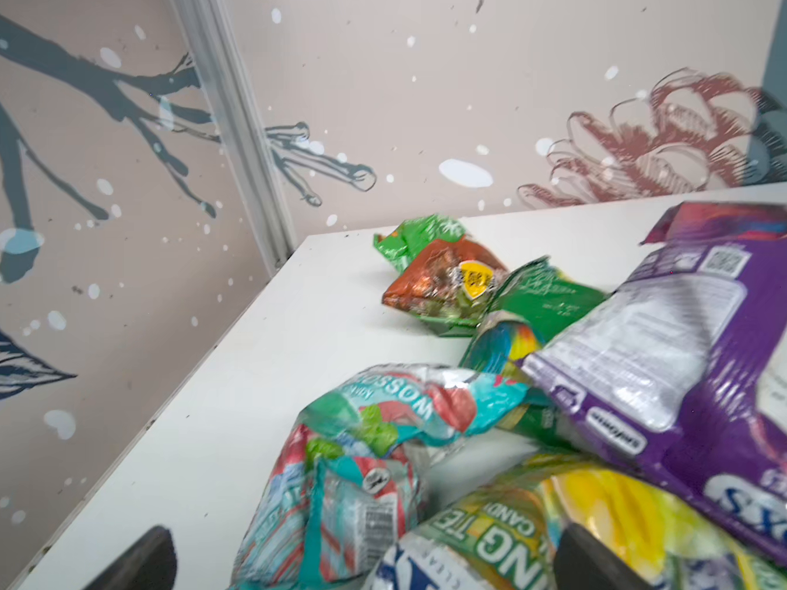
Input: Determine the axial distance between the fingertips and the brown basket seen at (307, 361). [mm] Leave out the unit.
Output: Brown basket not visible
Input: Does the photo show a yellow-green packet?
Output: Yes
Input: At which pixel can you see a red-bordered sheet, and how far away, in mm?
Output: Red-bordered sheet not visible
